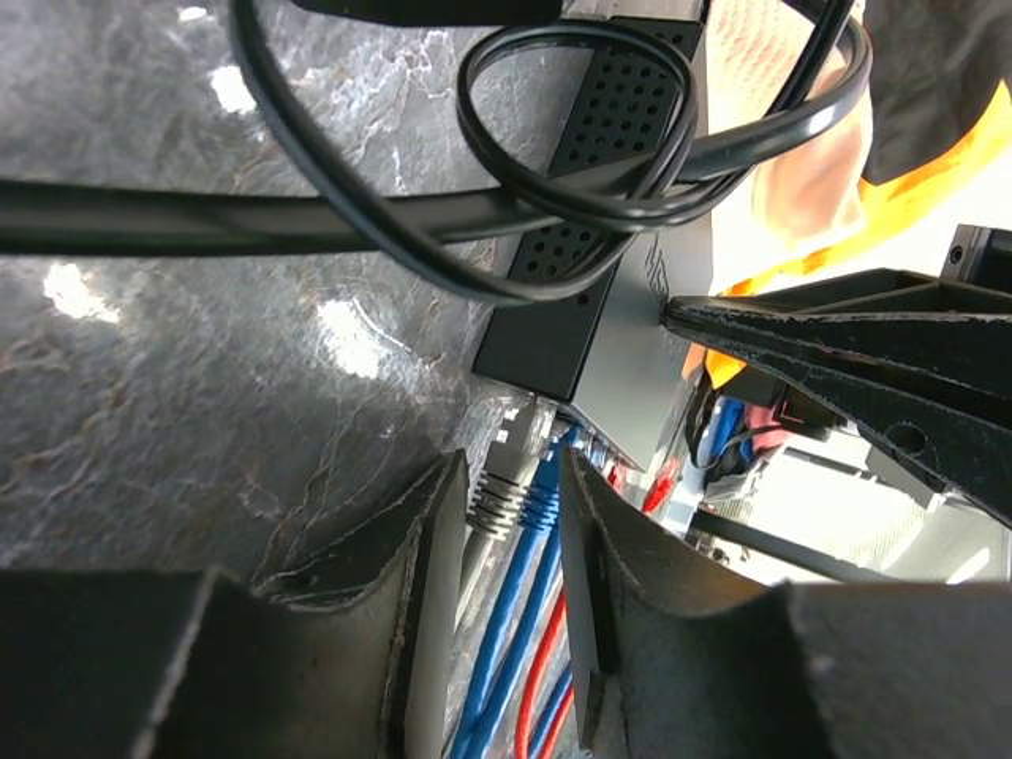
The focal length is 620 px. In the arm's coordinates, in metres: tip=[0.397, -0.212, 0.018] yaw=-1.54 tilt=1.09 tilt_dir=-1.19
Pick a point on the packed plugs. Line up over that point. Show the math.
Packed plugs: pixel (502, 483)
Spot straight below the gripper: (508, 459)
Gap right in the picture ≈ -0.007 m
Gap up in the picture ≈ -0.001 m
Picture right, in the arm's axes = (cos(yaw), sin(yaw)) = (cos(-1.54), sin(-1.54)) = (0.031, -1.000)
Picture up, in the arm's axes = (-sin(yaw), cos(yaw)) = (1.000, 0.031)
Move = gap right × picture right + gap up × picture up = -0.007 × (0.031, -1.000) + (-0.001) × (1.000, 0.031) = (-0.001, 0.007) m
New position = tip + move = (0.397, -0.212) + (-0.001, 0.007) = (0.396, -0.205) m
Distance to move = √((-0.001)² + 0.007²) = 0.007 m
Already lined up (within 0.02 m)? 0.007 < 0.02, so yes
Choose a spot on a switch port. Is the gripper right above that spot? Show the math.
Switch port: pixel (541, 388)
Spot straight below the gripper: (508, 459)
Gap right in the picture ≈ 0.006 m
Gap up in the picture ≈ 0.020 m
Picture right, in the arm's axes = (cos(yaw), sin(yaw)) = (cos(-1.54), sin(-1.54)) = (0.031, -1.000)
Picture up, in the arm's axes = (-sin(yaw), cos(yaw)) = (1.000, 0.031)
Move = gap right × picture right + gap up × picture up = 0.006 × (0.031, -1.000) + 0.020 × (1.000, 0.031) = (0.020, -0.005) m
New position = tip + move = (0.397, -0.212) + (0.020, -0.005) = (0.417, -0.217) m
Distance to move = √(0.020² + (-0.005)²) = 0.021 m
Lined up (within 0.02 m)? 0.021 ≥ 0.02, so no
